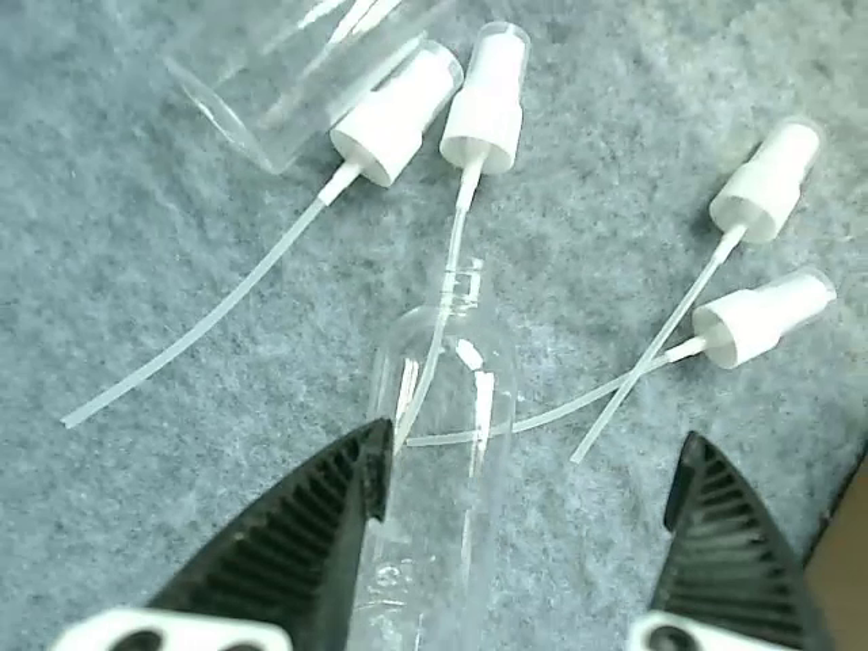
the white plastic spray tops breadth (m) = 0.019
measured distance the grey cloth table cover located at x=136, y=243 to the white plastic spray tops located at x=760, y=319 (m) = 0.194
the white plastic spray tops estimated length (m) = 0.048
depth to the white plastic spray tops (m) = 0.197
